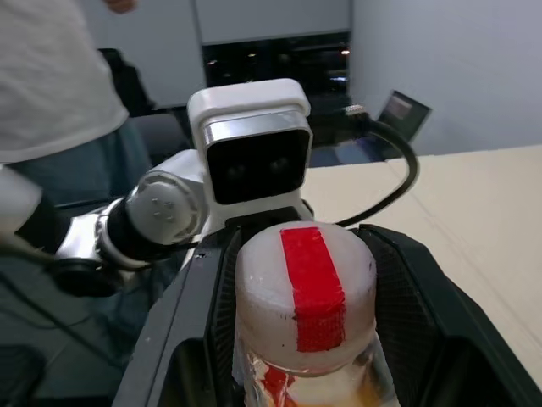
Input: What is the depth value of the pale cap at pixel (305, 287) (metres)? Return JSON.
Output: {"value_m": 0.076}
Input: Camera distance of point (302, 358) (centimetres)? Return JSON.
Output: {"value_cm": 7.8}
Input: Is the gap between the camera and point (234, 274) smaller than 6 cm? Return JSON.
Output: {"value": false}
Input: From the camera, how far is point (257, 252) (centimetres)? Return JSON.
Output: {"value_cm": 9.1}
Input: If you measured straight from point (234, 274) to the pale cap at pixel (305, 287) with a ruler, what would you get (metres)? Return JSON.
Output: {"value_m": 0.020}
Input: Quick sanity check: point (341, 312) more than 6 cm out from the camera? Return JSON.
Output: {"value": true}
